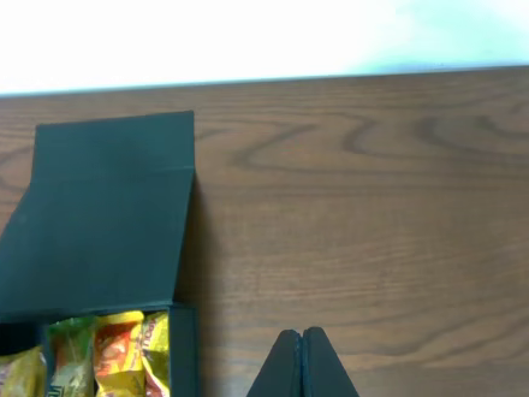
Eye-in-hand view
Question: How far the fingers are from the lid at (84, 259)?
1. 16 centimetres 2. 36 centimetres
Answer: 2.

Question: Which gripper-frame move puts the fingers right at the nut packet at (119, 371)?
1. 17 centimetres right / 22 centimetres up / 20 centimetres forward 2. 17 centimetres right / 22 centimetres down / 20 centimetres forward 3. 17 centimetres left / 22 centimetres down / 20 centimetres forward 4. 17 centimetres left / 22 centimetres up / 20 centimetres forward
Answer: 3.

